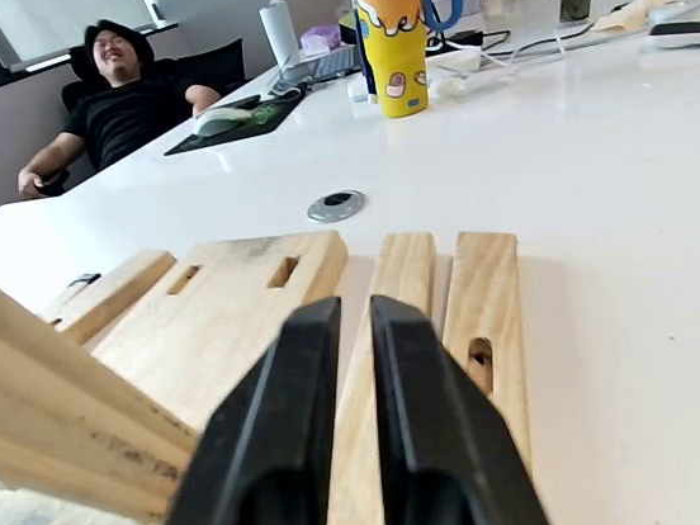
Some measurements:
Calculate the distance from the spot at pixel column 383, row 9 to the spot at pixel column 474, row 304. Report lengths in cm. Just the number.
44.3
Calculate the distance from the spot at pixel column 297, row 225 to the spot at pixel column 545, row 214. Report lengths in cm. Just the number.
20.7
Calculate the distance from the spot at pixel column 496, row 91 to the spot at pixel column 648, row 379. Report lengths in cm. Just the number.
46.5
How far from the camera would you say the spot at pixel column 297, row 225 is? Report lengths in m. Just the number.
0.366
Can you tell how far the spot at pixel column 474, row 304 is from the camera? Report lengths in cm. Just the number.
19.3
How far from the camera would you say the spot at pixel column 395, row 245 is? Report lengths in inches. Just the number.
10.0
